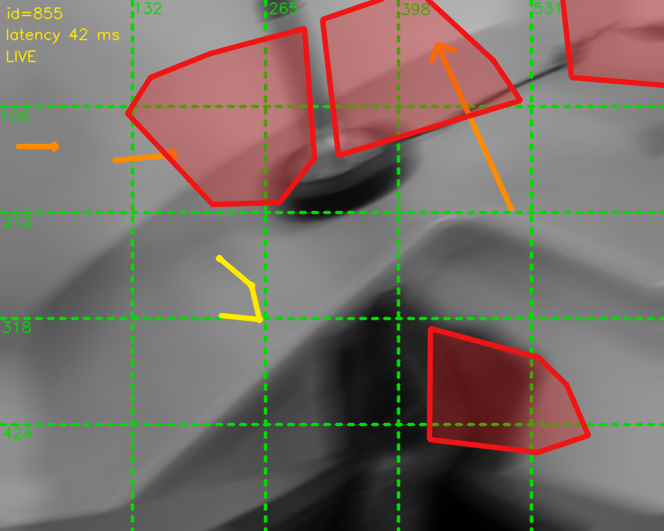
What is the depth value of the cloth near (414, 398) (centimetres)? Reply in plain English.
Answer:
The range from the camera to the cloth near (414, 398) is 9.5 centimeters.
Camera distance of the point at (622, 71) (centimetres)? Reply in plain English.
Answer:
The depth of the point at (622, 71) is 32.5 centimeters.
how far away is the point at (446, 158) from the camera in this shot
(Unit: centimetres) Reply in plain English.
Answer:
From where the picture was taken, the point at (446, 158) is about 29.4 centimeters away.
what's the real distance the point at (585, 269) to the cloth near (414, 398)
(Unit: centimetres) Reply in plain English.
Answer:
The real-world distance between the point at (585, 269) and the cloth near (414, 398) is approximately 10.8 centimeters.
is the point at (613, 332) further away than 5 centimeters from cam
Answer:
Yep.
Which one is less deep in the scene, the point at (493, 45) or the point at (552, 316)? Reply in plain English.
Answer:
Measured from the camera, the closer of the point at (493, 45) and the point at (552, 316) is the point at (552, 316).
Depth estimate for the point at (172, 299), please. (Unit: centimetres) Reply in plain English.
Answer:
The point at (172, 299) has a depth from the camera of 28.9 centimeters.
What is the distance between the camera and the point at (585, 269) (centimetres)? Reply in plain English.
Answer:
The point at (585, 269) has a depth from the camera of 13.6 centimeters.
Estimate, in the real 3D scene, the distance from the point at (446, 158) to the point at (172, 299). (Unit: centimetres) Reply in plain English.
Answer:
The segment joining the point at (446, 158) and the point at (172, 299) has a length of 26.1 centimeters.
